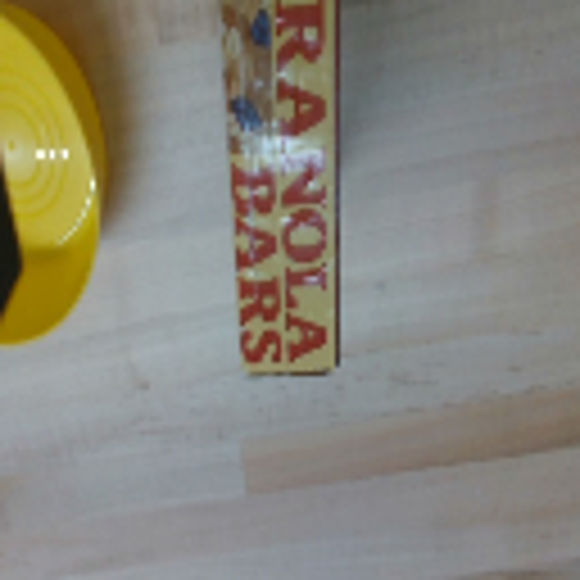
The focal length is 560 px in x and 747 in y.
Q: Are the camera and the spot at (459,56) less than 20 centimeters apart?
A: No
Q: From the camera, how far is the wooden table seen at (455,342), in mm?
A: Approx. 343 millimeters
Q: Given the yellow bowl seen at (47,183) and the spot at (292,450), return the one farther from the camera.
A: The spot at (292,450)
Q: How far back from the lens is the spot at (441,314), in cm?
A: Approx. 34 centimeters
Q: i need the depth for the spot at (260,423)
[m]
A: Approx. 0.37 meters
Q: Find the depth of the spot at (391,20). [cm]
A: Approx. 28 centimeters
